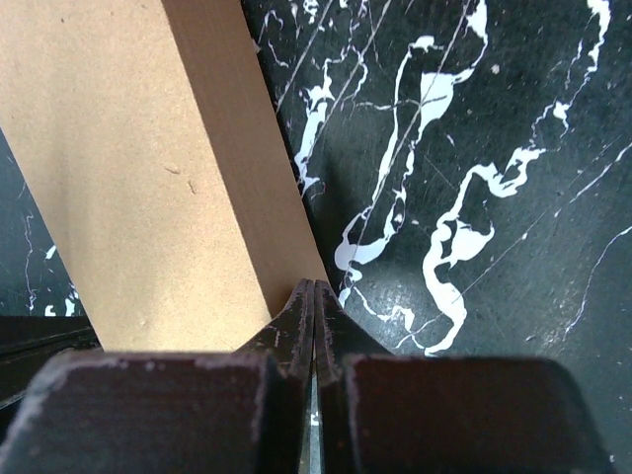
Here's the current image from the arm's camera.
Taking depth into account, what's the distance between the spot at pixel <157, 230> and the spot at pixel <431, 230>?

about 0.109 m

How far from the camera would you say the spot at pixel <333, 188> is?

about 0.173 m

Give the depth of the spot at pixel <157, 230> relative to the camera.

about 0.138 m

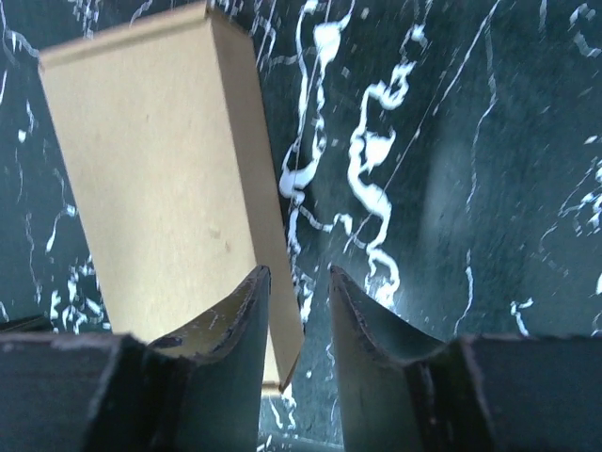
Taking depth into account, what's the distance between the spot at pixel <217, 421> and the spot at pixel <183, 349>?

about 0.014 m

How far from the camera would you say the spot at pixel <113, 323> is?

about 0.199 m

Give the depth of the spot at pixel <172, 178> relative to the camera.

about 0.171 m

